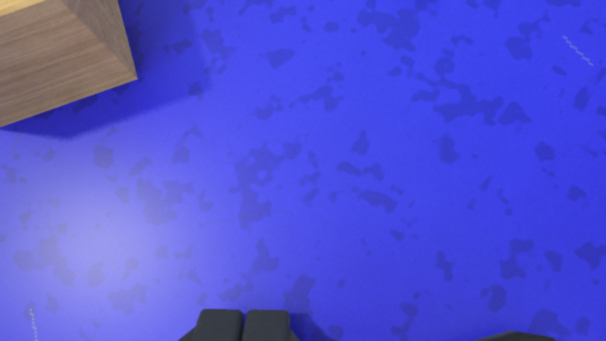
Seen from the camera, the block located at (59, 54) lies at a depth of 11 cm.
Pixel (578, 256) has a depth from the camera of 11 cm.
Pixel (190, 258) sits 12 cm from the camera.
